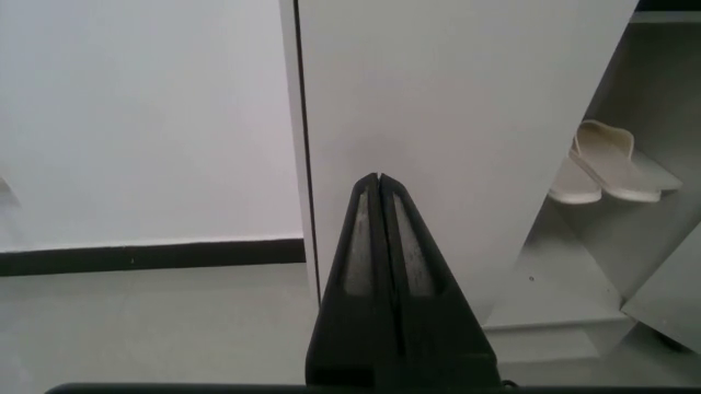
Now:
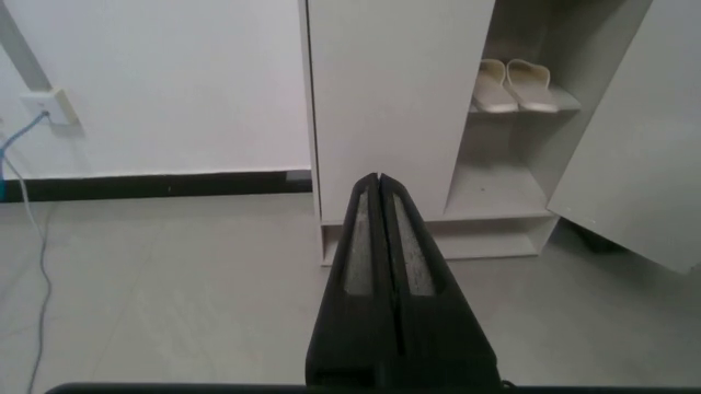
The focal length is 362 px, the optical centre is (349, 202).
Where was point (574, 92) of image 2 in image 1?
[666, 163]
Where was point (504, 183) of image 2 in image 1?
[559, 268]
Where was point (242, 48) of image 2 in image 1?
[214, 98]
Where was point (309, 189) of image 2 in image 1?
[306, 260]
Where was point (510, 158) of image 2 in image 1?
[562, 228]
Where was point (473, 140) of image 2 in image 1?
hidden
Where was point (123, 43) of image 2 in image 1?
[53, 93]
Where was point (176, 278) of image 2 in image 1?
out of view
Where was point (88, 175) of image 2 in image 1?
[27, 247]
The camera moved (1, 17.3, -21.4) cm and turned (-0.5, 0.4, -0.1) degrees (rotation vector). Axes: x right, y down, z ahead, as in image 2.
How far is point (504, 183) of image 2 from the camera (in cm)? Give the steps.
In image 1: (559, 268)
Lens distortion: small
Corrected for the turn = (559, 268) rotated by (0.5, -0.4, 0.1) degrees = (555, 265)
Shift in y = 265 - 183 = 82 px
Pixels from centre = 265 - 202 = 63 px
Depth = (focal length * move down - pixels from centre * move ahead) / shift = (362 * 17.3 - 63 * (-21.4)) / 82 = (6262.6 - (-1348.2)) / 82 = 7610.8 / 82 = 92.8 cm
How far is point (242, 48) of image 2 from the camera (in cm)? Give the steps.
In image 1: (214, 98)
Lens distortion: small
Corrected for the turn = (214, 98) rotated by (0.5, -0.4, 0.1) degrees = (211, 94)
Shift in y = 94 - 48 = 46 px
Pixels from centre = 94 - 202 = -108 px
Depth = (focal length * move down - pixels from centre * move ahead) / shift = (362 * 17.3 - (-108) * (-21.4)) / 46 = (6262.6 - 2311.2) / 46 = 3951.4 / 46 = 85.9 cm
